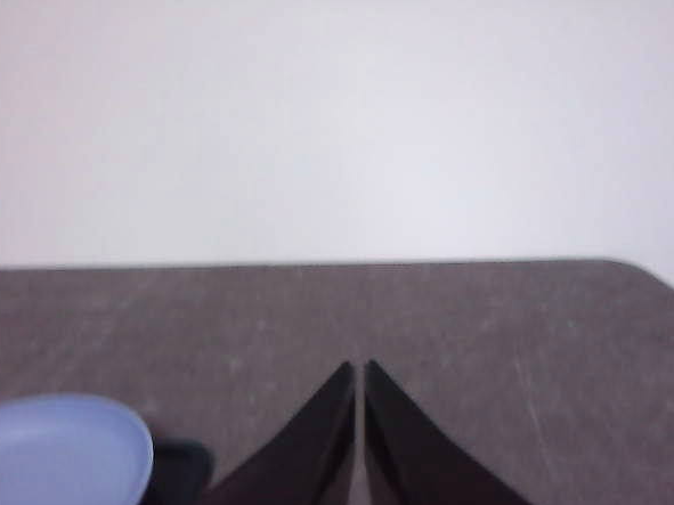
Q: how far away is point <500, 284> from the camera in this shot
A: 70.1 cm.
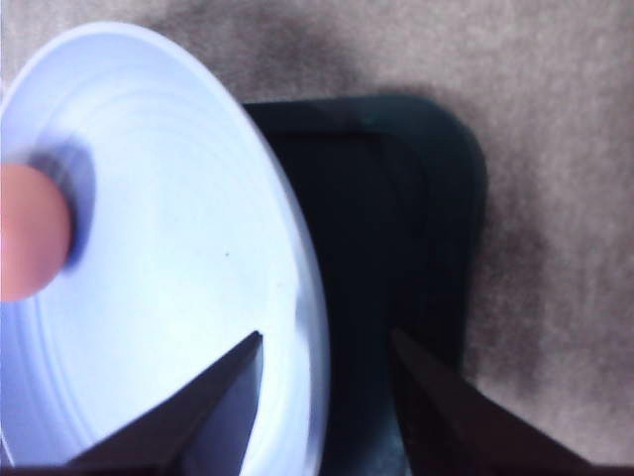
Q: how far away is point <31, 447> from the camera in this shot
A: 20.4 cm.
